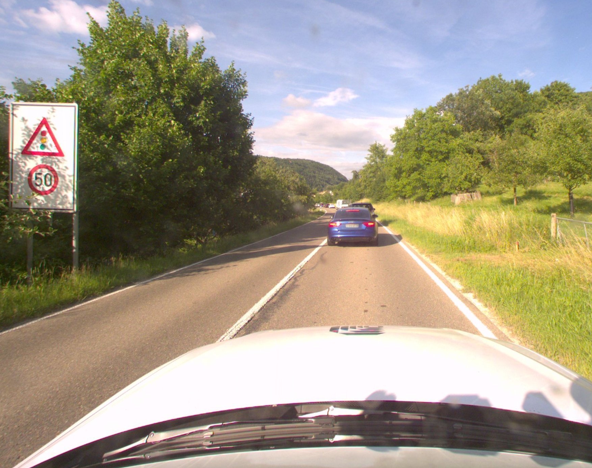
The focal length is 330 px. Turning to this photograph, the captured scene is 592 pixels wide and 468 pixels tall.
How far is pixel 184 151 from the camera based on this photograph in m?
11.2

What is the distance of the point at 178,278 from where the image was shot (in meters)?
7.48

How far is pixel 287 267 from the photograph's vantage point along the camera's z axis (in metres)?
8.07

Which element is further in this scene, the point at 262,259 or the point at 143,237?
the point at 143,237

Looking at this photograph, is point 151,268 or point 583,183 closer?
point 151,268

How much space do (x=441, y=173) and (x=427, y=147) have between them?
15.7 feet

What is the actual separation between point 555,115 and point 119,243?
17274mm

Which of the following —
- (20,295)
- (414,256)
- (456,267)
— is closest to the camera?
(456,267)

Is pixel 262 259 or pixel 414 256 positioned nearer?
pixel 414 256

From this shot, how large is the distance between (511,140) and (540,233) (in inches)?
552

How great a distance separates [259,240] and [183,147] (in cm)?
538

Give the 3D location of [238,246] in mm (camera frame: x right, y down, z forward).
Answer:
(-2000, 424, 12793)

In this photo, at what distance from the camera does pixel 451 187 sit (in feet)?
97.4

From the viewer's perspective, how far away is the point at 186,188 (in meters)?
11.0

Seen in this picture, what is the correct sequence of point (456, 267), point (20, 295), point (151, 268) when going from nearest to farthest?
point (456, 267) → point (151, 268) → point (20, 295)

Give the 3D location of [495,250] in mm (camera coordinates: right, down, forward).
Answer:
(6253, 537, 9475)

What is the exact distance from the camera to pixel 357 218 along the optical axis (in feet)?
35.4

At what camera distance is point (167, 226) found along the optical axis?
10.9 meters

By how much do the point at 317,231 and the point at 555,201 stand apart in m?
15.8

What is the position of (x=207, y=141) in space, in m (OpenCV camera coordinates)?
(-3.26, -3.52, 13.11)

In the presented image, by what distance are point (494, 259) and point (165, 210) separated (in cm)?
996

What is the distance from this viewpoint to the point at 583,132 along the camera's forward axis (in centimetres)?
1165

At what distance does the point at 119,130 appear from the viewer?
10290 mm
